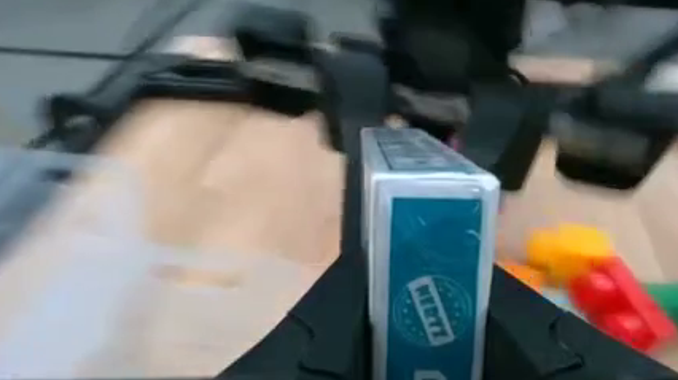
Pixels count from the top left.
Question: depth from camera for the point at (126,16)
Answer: 310.2 cm

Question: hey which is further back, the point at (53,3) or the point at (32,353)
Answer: the point at (53,3)

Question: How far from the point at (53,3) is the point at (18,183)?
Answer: 345.4 cm

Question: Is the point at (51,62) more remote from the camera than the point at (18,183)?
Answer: yes

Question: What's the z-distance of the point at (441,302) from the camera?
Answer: 7.2 cm

